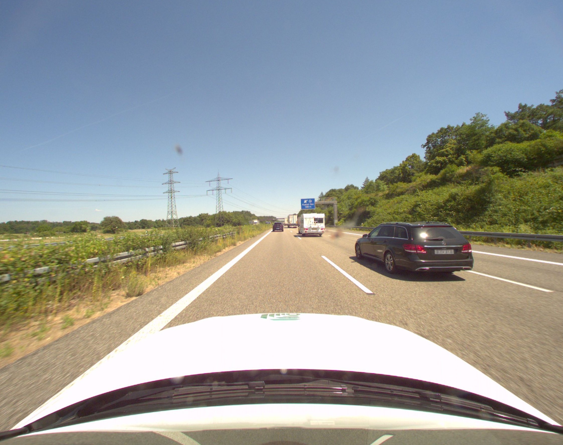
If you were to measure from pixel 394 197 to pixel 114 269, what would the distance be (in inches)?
2052

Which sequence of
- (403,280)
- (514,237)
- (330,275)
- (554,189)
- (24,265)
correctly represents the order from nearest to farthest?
1. (24,265)
2. (403,280)
3. (330,275)
4. (514,237)
5. (554,189)

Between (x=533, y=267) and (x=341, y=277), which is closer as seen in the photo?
(x=341, y=277)

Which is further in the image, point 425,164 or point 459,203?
point 425,164

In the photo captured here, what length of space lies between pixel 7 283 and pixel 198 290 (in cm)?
308

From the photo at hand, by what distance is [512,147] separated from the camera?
977 inches

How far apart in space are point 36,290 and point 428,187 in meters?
45.7

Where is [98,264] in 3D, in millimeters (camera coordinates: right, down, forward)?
(-4385, 991, 5760)

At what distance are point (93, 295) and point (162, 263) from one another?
4.01 metres

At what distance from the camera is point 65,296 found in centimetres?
467

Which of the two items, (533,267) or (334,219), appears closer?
(533,267)

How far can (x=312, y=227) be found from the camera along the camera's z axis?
2463 centimetres

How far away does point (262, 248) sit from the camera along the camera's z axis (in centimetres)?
1477

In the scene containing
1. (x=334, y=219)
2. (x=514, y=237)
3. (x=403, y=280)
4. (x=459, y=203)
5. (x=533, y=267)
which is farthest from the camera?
(x=334, y=219)

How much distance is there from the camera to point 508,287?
551 cm

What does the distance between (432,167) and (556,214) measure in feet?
152

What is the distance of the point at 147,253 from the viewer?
26.4 feet

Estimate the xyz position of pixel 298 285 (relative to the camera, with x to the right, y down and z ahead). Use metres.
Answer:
(0.41, 1.50, 5.87)

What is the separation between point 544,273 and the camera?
271 inches

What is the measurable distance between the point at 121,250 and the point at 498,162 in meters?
33.8

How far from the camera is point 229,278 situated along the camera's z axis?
672 centimetres

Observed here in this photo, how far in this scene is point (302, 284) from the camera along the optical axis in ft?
19.7

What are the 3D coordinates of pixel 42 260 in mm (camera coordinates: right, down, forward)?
(-4605, 725, 4604)
